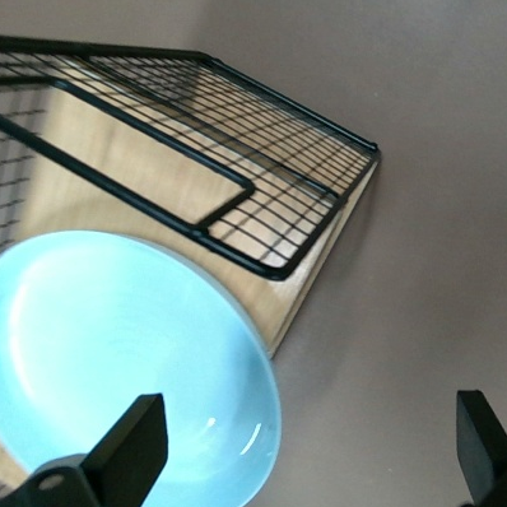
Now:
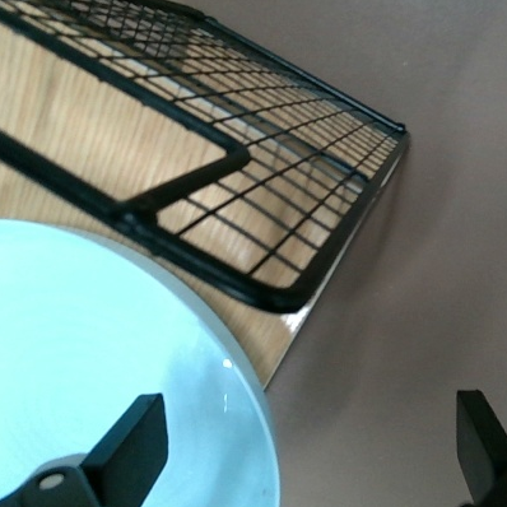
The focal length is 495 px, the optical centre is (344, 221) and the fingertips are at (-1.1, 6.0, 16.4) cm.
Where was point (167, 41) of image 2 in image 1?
[181, 84]
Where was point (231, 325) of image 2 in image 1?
[242, 302]
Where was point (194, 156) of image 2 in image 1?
[213, 184]
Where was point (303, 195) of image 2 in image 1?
[290, 211]
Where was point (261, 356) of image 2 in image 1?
[265, 325]
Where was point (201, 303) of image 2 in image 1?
[221, 287]
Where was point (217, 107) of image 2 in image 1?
[231, 150]
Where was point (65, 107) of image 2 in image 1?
[121, 150]
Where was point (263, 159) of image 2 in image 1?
[263, 188]
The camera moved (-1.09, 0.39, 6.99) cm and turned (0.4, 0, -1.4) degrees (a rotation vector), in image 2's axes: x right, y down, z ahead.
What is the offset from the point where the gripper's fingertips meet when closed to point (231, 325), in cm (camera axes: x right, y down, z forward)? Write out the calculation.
In image 1: (242, 302)
Lens distortion: small
Corrected for the turn = (242, 302) rotated by (-0.4, 0, 1.4) degrees = (240, 303)
Shift in y = 303 − 325 = -22 px
Pixels from centre = 303 − 221 = 82 px
Depth = (focal length × move down − pixels from centre × move ahead) / shift = (495 × 0.39 − 82 × 6.99) / (-22) = (193.05 − 573.18) / (-22) = -380.13 / (-22) = 17.3 cm
Right of the camera = (x − centre x) × depth / focal length = (231 − 344) × 17.3 / 495 = -3.9 cm
Down from the camera = (y − centre y) × depth / focal length = (325 − 221) × 17.3 / 495 = 3.6 cm
Offset = (right, down, depth) − fingertips = (-3.9, 3.6, 17.3) − (-1.1, 6.0, 16.4) = (-2.8, -2.4, 0.9) cm
Is that point where the fingertips would close? no
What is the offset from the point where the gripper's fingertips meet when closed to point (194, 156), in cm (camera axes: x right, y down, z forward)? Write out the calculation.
In image 1: (213, 184)
Lens distortion: small
Corrected for the turn = (213, 184) rotated by (-0.4, 0, 1.4) degrees = (214, 184)
Shift in y = 184 − 156 = 28 px
Pixels from centre = 184 − 221 = -37 px
Depth = (focal length × move down − pixels from centre × move ahead) / shift = (495 × 0.39 − (-37) × 6.99) / 28 = (193.05 − (-258.63)) / 28 = 451.68 / 28 = 16.1 cm
Right of the camera = (x − centre x) × depth / focal length = (194 − 344) × 16.1 / 495 = -4.9 cm
Down from the camera = (y − centre y) × depth / focal length = (156 − 221) × 16.1 / 495 = -2.1 cm
Offset = (right, down, depth) − fingertips = (-4.9, -2.1, 16.1) − (-1.1, 6.0, 16.4) = (-3.8, -8.1, -0.3) cm
Is that point where the fingertips would close? no
